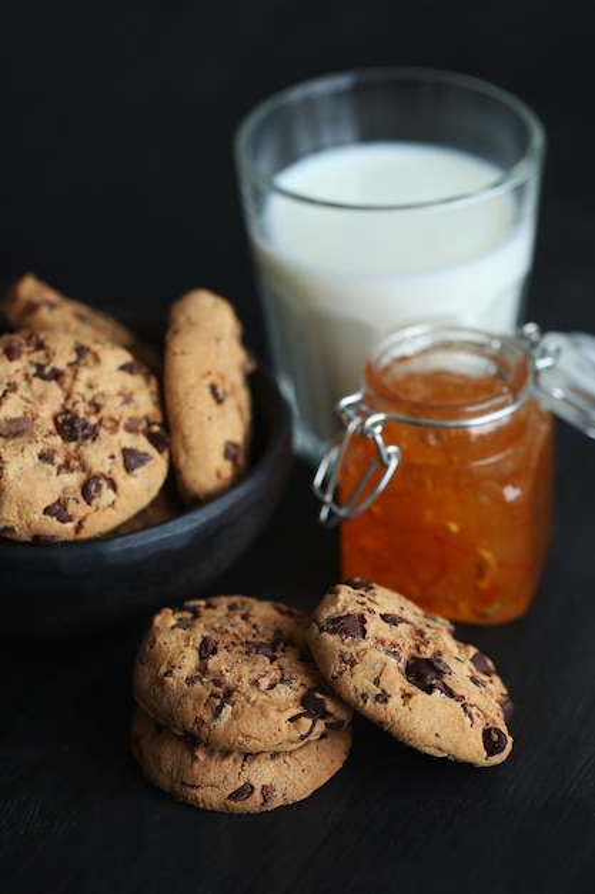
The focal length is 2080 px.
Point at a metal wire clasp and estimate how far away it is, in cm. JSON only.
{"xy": [337, 457], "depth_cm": 53.6}
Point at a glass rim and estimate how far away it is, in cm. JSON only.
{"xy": [391, 74], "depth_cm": 61.8}
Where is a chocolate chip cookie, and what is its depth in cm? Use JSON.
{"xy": [236, 676], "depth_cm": 46.8}
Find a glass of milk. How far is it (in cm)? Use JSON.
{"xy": [384, 220], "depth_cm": 56.2}
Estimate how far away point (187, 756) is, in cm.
47.2
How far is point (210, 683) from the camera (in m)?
0.47
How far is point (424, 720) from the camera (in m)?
0.46
